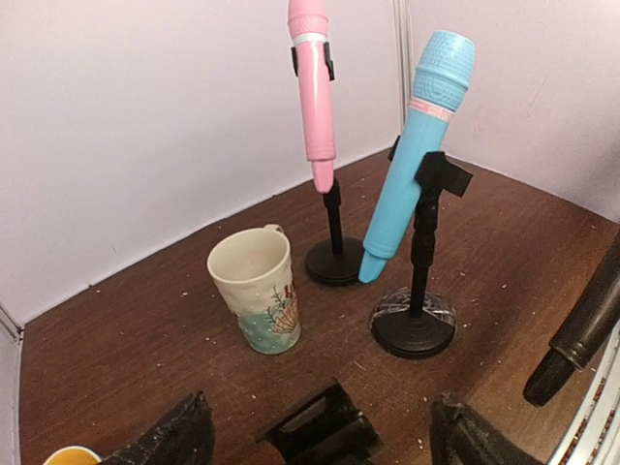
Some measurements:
one word, left or right: which side of the microphone at (444,70) is the yellow-lined mug at (78,452) on in the picture?
Answer: left
To put the yellow-lined mug at (78,452) at the microphone at (444,70), which way in the frame must it move? Answer with up or down.
Answer: up
